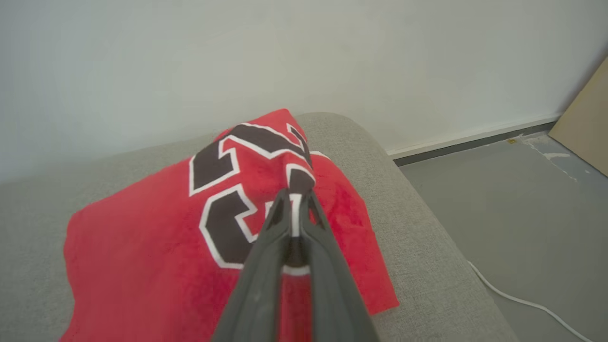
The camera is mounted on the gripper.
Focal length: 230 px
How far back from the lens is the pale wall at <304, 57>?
Approx. 416 mm

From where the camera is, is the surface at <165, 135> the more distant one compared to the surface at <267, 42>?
Yes

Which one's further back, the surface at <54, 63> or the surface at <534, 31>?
The surface at <534, 31>

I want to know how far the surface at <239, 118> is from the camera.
Approx. 464 mm

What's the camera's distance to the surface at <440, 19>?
Approx. 415 mm

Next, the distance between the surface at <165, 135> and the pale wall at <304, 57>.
Approx. 304 mm

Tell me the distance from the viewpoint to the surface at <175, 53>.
Approx. 373 mm

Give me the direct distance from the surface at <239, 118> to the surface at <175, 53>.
Approx. 145 mm

